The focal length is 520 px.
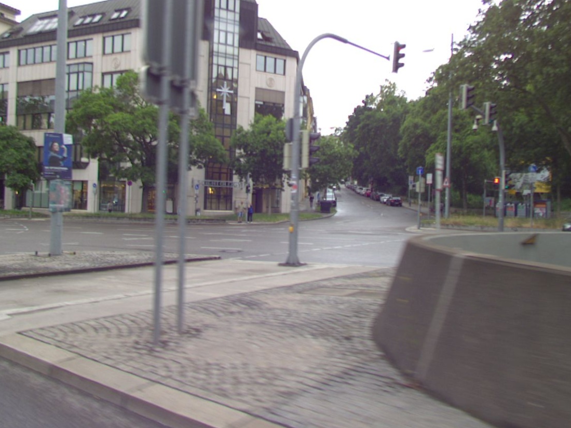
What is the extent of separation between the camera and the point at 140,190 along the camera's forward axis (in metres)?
49.3

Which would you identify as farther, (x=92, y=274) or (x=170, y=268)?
(x=170, y=268)

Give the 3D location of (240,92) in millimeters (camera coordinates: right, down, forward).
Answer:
(-4866, -12592, 54358)

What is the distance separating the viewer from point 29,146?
5004cm

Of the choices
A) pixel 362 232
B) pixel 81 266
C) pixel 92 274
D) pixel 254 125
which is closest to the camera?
pixel 92 274

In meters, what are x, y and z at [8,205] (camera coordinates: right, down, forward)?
(-30.55, -0.87, 55.97)

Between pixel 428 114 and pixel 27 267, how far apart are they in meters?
50.4

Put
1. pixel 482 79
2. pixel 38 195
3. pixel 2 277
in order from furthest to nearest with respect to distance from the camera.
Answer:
pixel 38 195 → pixel 482 79 → pixel 2 277

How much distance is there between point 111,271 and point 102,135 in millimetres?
33433

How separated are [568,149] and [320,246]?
91.4 ft

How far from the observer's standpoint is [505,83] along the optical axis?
94.5 ft

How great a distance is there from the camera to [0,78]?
2234 inches

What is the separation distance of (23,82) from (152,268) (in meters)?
52.8

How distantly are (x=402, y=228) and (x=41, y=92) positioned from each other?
4125 centimetres

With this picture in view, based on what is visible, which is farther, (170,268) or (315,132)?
(315,132)

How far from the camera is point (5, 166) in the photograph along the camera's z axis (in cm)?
4688

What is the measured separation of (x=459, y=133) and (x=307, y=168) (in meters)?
42.0

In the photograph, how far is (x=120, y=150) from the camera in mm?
45466

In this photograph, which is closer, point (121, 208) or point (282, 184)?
point (121, 208)

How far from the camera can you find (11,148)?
48.0 meters

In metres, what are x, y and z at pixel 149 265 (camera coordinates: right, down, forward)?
(-3.31, 1.22, 12.50)

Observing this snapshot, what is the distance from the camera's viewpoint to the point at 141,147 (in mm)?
42979

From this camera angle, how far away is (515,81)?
29.9 m
